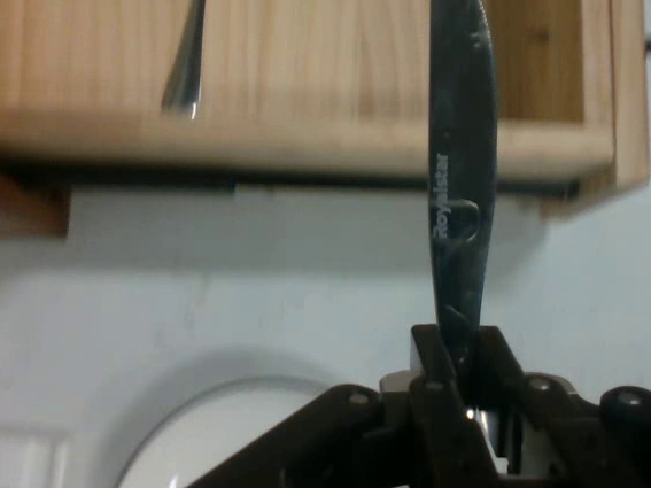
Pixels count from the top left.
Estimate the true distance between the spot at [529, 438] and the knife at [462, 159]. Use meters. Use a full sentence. In the real scene, the spot at [529, 438] and the knife at [462, 159] are separated by 0.069 meters, point to point.
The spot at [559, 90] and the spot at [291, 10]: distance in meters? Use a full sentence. Taking depth into account, the spot at [559, 90] and the spot at [291, 10] are 0.178 meters apart.
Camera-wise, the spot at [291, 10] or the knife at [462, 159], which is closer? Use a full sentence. Of the spot at [291, 10] and the knife at [462, 159], the one in front from the camera's view is the knife at [462, 159].
